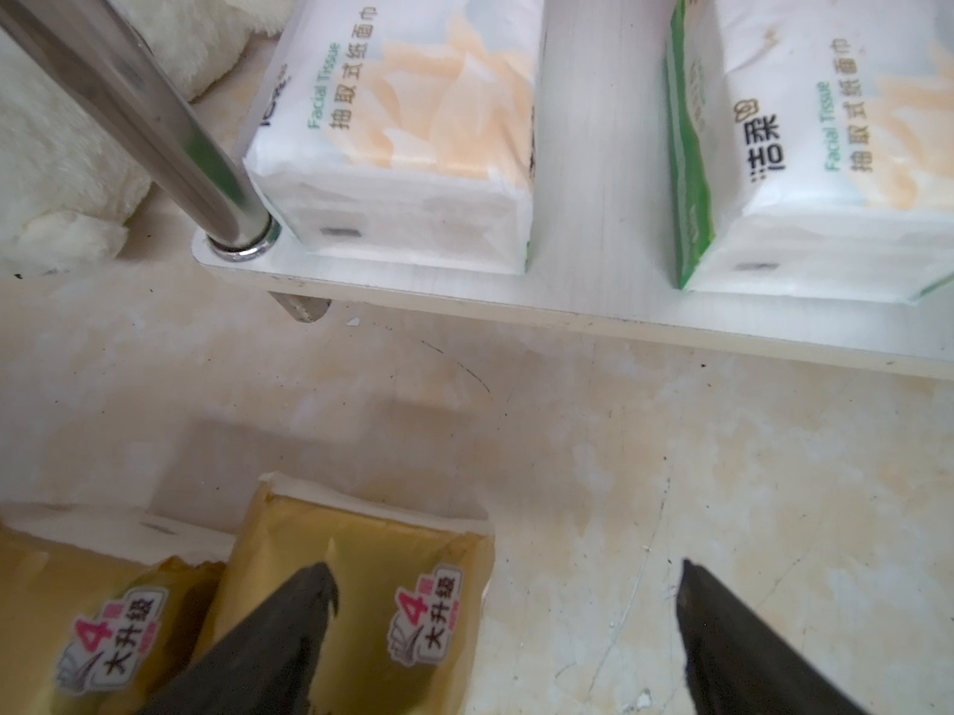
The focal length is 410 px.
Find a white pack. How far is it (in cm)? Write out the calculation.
Location: (390, 159)
Edge pixels: (261, 122), (532, 136)
Size in pixels = sqrt((532 - 261)**2 + (136 - 122)**2) = 271 px
Actual size ~ 8.1 cm
Depth = focal length * actual size / size in pixels = 410 * 8.1 / 271 = 12.3 cm
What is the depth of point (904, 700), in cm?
17.7
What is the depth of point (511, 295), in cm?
16.5
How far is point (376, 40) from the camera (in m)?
0.128
